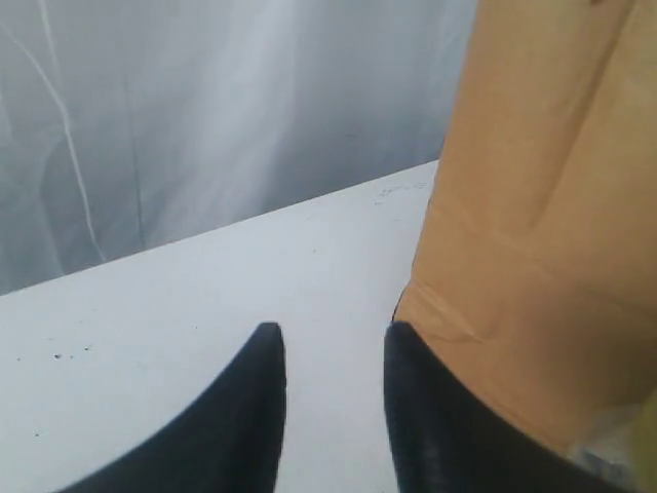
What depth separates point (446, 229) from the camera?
0.297 metres

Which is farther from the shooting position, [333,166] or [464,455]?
[333,166]

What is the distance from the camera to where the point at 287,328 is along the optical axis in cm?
36.4

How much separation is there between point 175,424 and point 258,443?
14 mm

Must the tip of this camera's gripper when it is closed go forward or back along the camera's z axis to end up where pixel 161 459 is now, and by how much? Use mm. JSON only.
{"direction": "back", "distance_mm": 54}

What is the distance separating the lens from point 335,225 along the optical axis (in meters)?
0.474

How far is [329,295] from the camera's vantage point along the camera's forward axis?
39.6cm

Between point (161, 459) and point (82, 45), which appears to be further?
point (82, 45)

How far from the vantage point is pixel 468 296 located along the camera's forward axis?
29.7 centimetres

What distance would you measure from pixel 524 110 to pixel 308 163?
15.67 inches

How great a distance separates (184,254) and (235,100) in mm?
181

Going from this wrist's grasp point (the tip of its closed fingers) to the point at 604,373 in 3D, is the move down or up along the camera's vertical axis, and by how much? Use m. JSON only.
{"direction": "down", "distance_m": 0.040}

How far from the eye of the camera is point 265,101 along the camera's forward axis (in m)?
0.534

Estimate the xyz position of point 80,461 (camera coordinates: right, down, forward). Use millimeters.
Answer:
(-131, 127, 272)

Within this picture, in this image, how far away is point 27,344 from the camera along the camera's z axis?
32.8 centimetres

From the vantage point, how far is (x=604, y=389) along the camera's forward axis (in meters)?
0.250

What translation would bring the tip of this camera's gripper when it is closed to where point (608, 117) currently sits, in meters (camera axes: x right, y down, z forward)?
(0.109, -0.074, 0.081)

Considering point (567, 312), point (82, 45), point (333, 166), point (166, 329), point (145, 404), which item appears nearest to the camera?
point (567, 312)

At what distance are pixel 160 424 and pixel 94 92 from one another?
0.288 meters

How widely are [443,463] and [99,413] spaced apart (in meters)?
0.284

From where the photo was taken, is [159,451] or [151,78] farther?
[151,78]

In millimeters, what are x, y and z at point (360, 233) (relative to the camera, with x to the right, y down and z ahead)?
(31, 9, 467)

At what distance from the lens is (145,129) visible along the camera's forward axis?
47.8cm

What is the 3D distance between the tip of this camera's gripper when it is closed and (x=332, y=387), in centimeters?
22.3

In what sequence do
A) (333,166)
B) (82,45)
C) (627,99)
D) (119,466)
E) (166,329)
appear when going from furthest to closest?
(333,166) > (82,45) > (166,329) > (627,99) > (119,466)

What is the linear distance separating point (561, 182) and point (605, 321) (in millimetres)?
69

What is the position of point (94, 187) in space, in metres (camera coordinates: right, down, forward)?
(-0.219, -0.034, 0.481)
